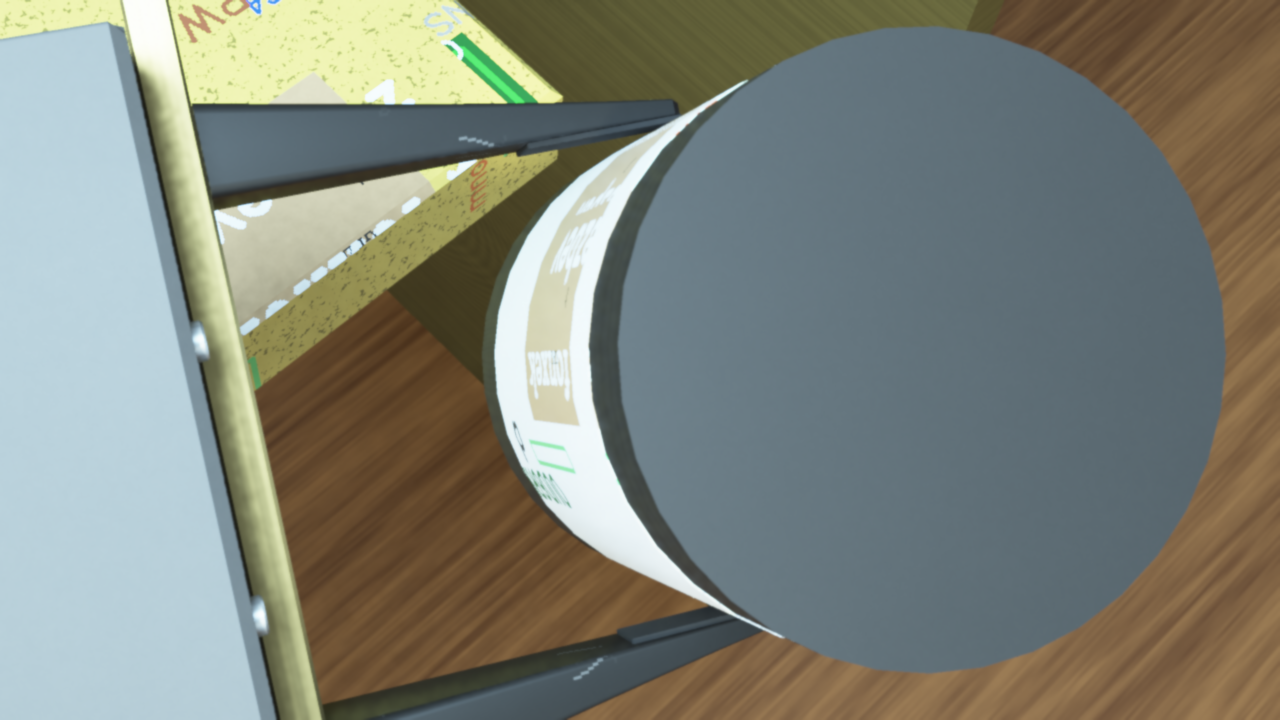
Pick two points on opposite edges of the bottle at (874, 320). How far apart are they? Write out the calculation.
Actual size ~ 6.6 cm
Opposite edges: (739, 617), (1003, 39)
Size in the image = sqrt((1003 - 739)**2 + (617 - 39)**2) = 635 px
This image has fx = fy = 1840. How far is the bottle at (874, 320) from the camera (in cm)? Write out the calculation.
Distance = focal length * actual size / size in the image = 1840 * 6.6 / 635 = 19.1 cm
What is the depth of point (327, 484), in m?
1.129
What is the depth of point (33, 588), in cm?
21.1
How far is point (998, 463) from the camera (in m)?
0.192
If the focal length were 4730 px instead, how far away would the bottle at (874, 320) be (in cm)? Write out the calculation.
Distance = focal length * actual size / size in the image = 4730 * 6.6 / 635 = 49.2 cm
